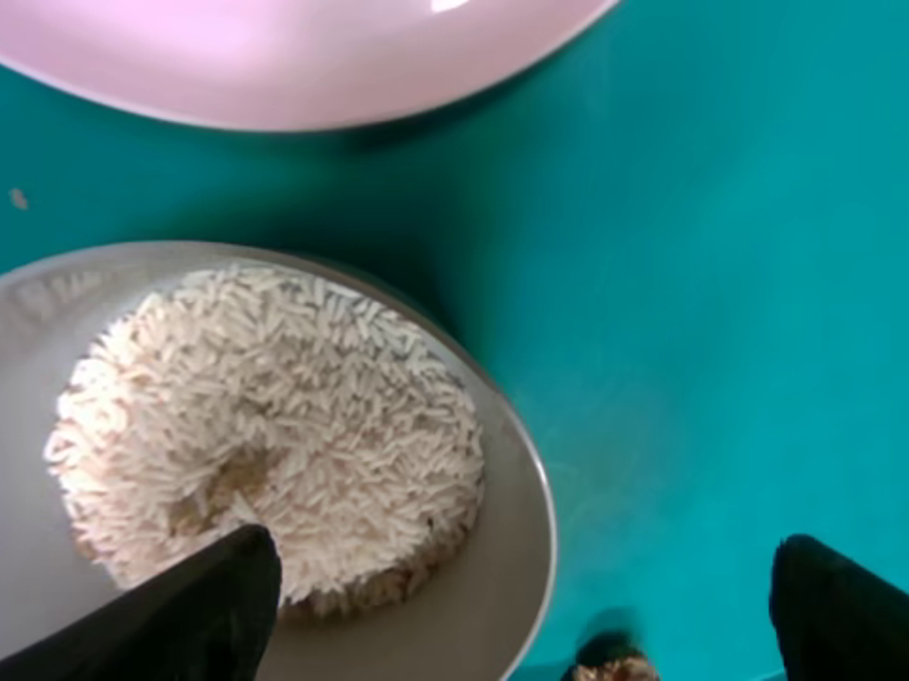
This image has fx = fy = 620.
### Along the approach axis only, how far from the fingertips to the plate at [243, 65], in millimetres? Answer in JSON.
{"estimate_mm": 57}

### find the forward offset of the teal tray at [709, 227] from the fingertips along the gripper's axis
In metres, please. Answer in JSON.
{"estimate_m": 0.076}

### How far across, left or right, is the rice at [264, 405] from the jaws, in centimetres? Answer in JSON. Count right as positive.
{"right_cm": -5.8}

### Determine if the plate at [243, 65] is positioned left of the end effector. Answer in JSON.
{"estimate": true}

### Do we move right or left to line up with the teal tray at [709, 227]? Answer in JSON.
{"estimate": "right"}

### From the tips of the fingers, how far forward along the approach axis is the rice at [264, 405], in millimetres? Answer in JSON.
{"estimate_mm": 45}

